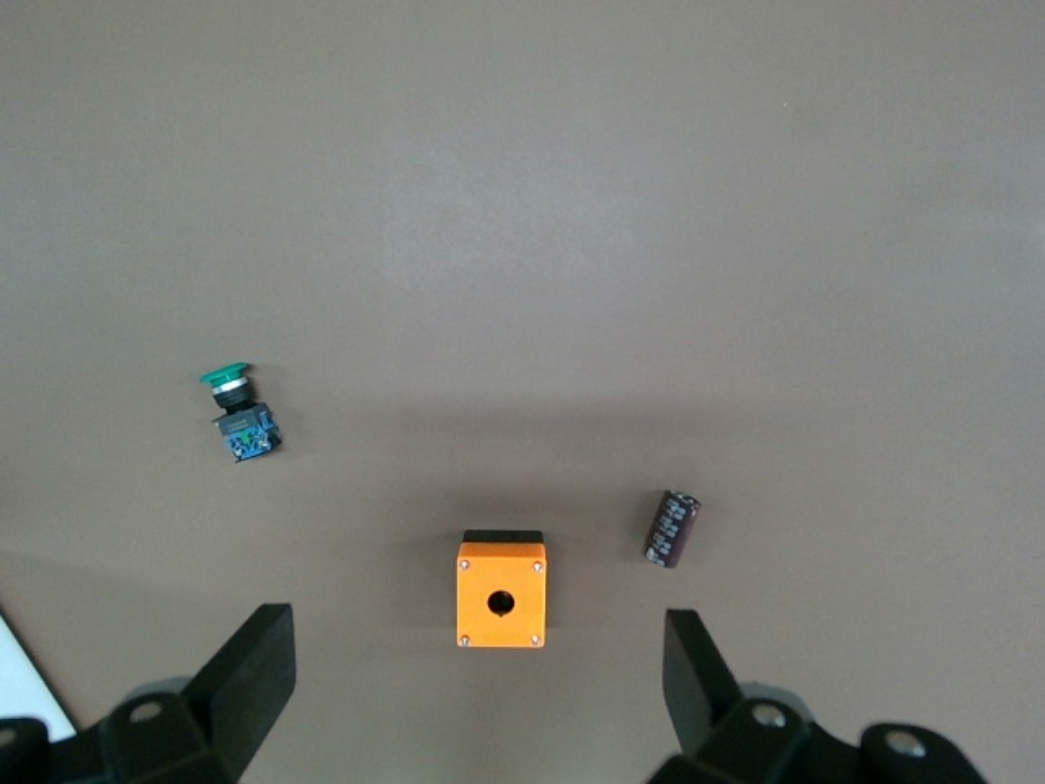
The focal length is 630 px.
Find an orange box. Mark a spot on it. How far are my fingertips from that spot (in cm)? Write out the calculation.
Where the fingertips would meet: at (485, 624), depth ~ 16.4 cm
Orange box: at (502, 564), depth ~ 51.0 cm
Forward = object depth - fingertip depth = 51.0 - 16.4 = 34.6 cm
Right of the fingertips ~ -0.9 cm
Down from the fingertips ~ 7.7 cm
Straight-line distance = sqrt(forward**2 + right**2 + down**2) = sqrt(34.6**2 + (-0.9)**2 + 7.7**2) = 35.5 cm
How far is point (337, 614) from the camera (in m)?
0.576
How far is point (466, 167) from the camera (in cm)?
51.6
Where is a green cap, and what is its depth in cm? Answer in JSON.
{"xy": [226, 374], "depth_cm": 51.0}
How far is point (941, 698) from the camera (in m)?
0.594
